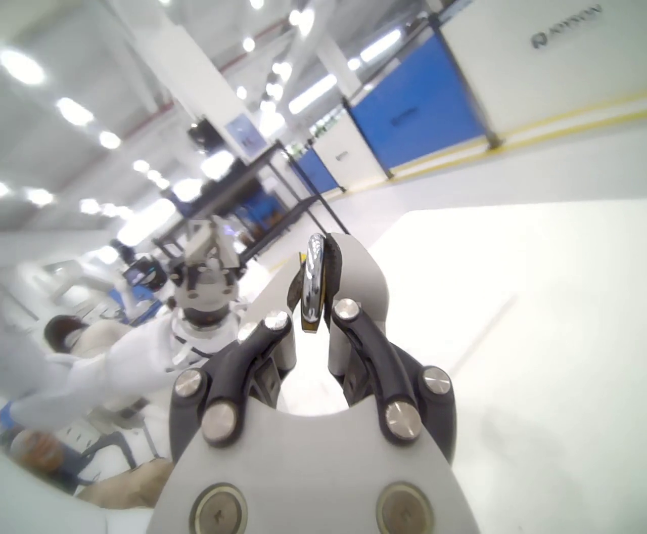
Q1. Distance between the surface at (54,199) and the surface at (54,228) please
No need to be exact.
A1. 0.7 m

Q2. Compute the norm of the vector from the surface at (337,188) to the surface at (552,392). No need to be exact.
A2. 4.9 m

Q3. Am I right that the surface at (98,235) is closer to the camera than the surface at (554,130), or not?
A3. No

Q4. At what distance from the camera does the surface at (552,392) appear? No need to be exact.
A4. 0.2 m

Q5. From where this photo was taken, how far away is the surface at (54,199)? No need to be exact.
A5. 4.2 m

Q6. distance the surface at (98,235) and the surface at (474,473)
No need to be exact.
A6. 6.9 m

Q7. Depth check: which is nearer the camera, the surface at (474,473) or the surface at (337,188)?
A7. The surface at (474,473)

